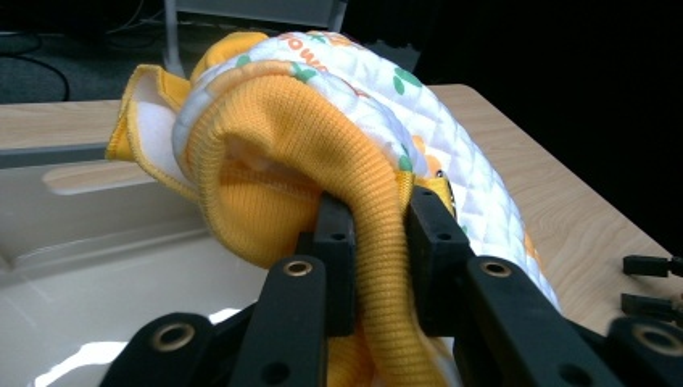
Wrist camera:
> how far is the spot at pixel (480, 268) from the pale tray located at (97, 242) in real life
roughly 28.4 cm
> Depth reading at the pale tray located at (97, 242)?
roughly 25.9 cm
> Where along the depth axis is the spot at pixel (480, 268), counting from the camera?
roughly 6.8 cm
